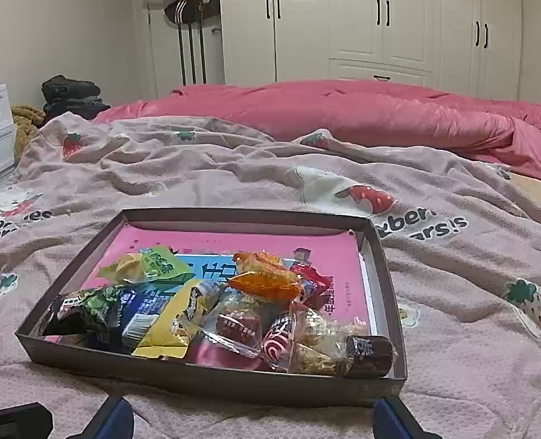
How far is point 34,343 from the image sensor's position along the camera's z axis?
212 mm

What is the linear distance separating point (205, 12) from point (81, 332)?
132.37 inches

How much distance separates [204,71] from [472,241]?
10.731ft

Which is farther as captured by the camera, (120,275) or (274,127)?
(274,127)

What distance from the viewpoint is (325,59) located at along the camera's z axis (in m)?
2.436

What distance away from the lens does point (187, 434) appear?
185mm

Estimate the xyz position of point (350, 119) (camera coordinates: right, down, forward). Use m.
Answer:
(0.181, -0.237, 0.760)

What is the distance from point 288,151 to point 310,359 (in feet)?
1.573

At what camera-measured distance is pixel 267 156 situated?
2.065ft

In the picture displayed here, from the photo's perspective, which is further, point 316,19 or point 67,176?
point 316,19

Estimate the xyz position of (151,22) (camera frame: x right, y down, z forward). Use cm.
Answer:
(-111.1, -205.3, 291.9)

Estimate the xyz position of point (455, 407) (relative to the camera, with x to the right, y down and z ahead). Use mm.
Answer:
(128, 117, 182)

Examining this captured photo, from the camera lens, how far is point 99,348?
0.755 ft

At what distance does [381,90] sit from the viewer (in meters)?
1.351

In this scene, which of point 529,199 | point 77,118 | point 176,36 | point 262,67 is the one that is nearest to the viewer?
point 529,199

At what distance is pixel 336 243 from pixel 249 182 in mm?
201

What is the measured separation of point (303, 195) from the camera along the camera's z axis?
0.487 meters

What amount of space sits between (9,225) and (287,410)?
48.3 centimetres

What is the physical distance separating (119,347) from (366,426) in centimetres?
18.7

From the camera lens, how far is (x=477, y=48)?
2.148m

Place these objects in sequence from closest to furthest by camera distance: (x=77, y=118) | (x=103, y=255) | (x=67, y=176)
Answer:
(x=103, y=255), (x=67, y=176), (x=77, y=118)

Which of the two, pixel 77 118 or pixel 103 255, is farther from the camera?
pixel 77 118

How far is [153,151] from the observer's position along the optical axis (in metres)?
0.638
